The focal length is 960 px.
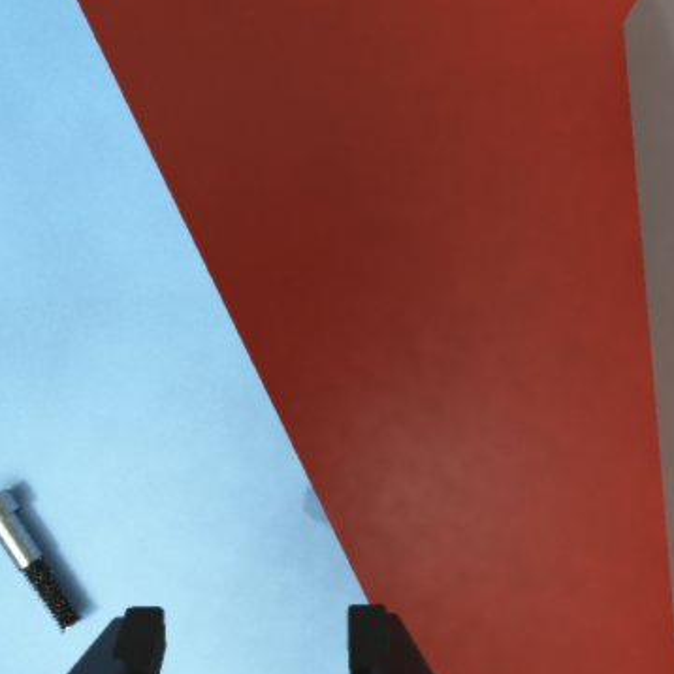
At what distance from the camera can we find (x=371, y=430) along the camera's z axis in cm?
111.8

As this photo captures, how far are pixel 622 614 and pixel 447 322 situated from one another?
1.248 ft

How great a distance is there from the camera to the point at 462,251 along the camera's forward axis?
3.636ft

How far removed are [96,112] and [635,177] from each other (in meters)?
0.967

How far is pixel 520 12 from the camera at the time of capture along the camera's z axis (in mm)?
1103

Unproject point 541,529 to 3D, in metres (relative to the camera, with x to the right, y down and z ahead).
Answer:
(0.231, 0.218, 1.095)

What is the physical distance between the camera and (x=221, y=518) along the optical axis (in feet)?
0.682

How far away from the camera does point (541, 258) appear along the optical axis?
3.602 feet

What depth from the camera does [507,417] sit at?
1.100 m

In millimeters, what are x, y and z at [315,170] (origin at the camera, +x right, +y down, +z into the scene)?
(-25, -196, 1129)

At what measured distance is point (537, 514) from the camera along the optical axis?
1096 millimetres

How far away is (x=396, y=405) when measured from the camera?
1115 mm
